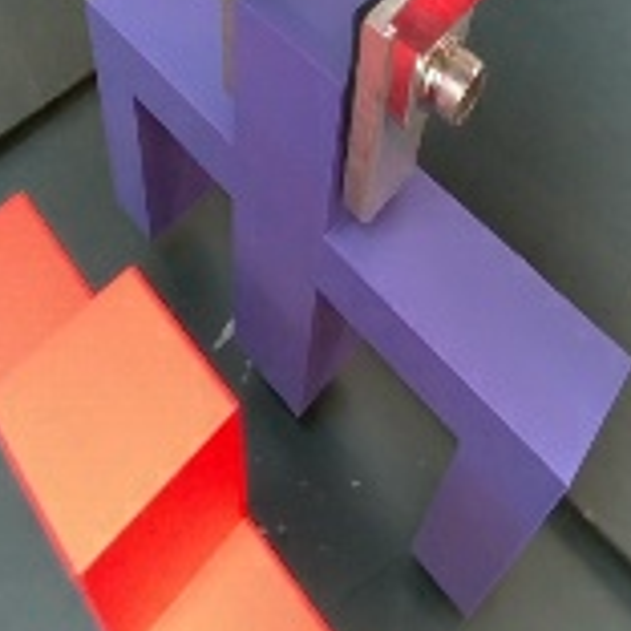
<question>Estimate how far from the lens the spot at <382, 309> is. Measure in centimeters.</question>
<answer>Around 14.4 centimeters.</answer>
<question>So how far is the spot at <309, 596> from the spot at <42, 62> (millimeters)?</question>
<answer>Around 202 millimeters.</answer>
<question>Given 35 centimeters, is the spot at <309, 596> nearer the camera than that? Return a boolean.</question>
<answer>True</answer>
